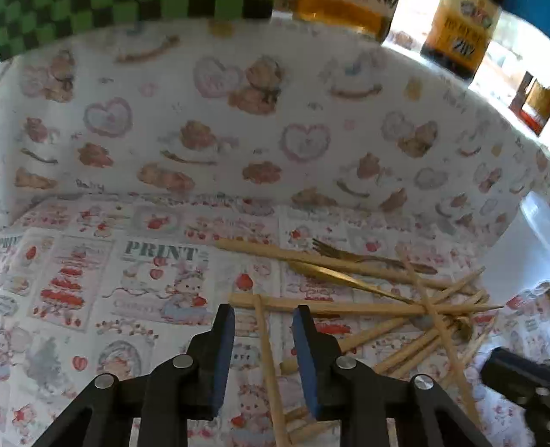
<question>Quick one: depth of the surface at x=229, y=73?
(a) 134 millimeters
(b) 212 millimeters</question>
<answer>a</answer>
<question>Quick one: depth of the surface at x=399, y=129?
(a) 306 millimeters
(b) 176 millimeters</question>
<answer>b</answer>
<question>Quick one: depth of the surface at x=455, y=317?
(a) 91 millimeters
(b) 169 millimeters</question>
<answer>b</answer>
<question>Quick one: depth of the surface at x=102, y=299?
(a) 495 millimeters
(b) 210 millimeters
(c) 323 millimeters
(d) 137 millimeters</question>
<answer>d</answer>
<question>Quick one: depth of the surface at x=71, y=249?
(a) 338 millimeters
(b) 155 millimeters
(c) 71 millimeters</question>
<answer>b</answer>
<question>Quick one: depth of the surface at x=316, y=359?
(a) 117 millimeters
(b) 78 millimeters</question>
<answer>b</answer>
